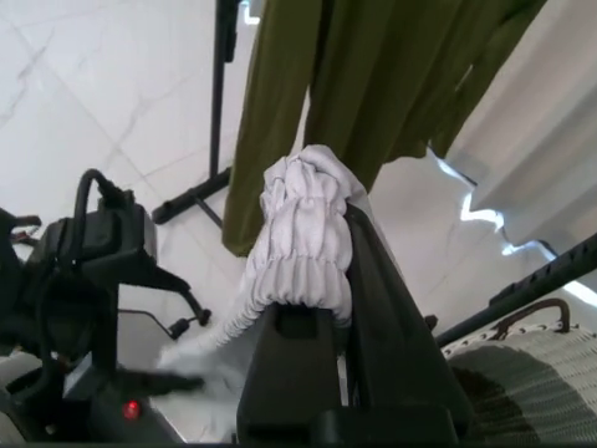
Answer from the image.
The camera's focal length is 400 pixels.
Measure the point at [226, 116] to the point at [476, 386], straight line.
(a) 24.6 centimetres
(b) 52.2 centimetres
(c) 110.6 centimetres
(d) 11.6 centimetres
Answer: (c)
Measure the point at [593, 80] to the point at [576, 49], straight line.
(a) 35.8 centimetres
(b) 4.5 centimetres
(c) 17.9 centimetres
(d) 9.0 centimetres
Answer: (d)
Measure the point at [530, 162] to the point at [23, 101], straight line.
(a) 155.7 centimetres
(b) 76.5 centimetres
(c) 37.6 centimetres
(d) 316.9 centimetres
Answer: (a)
Need depth of the point at [530, 162] from the camera.
(a) 24.8 centimetres
(b) 118.7 centimetres
(c) 54.3 centimetres
(d) 11.3 centimetres
Answer: (b)
the depth at the point at [593, 80]?
(a) 45.7 centimetres
(b) 99.6 centimetres
(c) 217.2 centimetres
(d) 20.9 centimetres
Answer: (b)
Tell me the distance from the viewpoint to the point at [226, 116].
(a) 139.4 centimetres
(b) 207.2 centimetres
Answer: (a)
How far does the point at [576, 49] lie from the point of view of this shot?
(a) 176.0 centimetres
(b) 308.5 centimetres
(c) 100.4 centimetres
Answer: (c)
